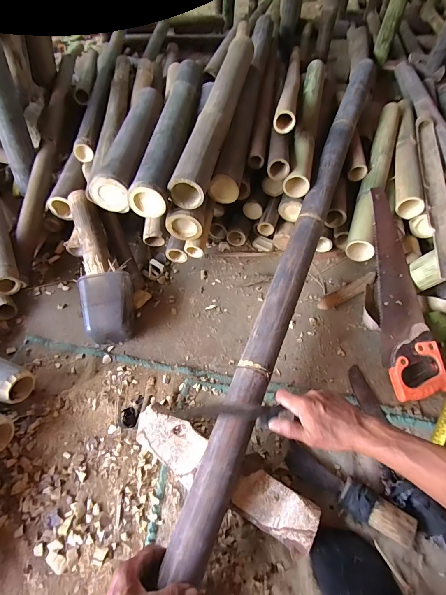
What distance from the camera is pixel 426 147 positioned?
932mm

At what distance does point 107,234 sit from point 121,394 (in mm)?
402

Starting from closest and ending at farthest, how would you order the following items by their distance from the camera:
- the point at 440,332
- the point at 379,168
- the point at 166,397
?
1. the point at 166,397
2. the point at 440,332
3. the point at 379,168

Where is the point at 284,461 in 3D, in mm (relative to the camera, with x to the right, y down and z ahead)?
(111, 298, 575)

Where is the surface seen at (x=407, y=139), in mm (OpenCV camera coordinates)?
(549, -469, 941)

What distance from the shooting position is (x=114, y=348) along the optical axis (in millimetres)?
699

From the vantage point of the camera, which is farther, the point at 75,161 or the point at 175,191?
the point at 75,161

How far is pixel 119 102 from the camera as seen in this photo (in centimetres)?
92.8

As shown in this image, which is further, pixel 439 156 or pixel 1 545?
pixel 439 156

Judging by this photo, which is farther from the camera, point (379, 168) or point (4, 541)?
point (379, 168)

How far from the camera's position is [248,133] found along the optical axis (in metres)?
0.801

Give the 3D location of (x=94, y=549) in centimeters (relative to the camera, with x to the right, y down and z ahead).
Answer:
(-20.2, 39.6, 49.7)

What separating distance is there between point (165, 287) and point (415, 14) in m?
2.183

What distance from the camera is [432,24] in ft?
5.578

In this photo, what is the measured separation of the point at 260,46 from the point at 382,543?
4.382 ft

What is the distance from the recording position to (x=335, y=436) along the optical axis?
1.523 ft

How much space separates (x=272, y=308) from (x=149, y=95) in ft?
2.382

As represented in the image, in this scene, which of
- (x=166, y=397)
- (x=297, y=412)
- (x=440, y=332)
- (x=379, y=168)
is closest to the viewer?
(x=297, y=412)

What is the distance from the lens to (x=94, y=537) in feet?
1.661

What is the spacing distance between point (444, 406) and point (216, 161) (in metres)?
0.682

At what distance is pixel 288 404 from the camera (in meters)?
0.510

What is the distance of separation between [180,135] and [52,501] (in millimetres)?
769

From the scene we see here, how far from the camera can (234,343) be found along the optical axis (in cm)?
71.7
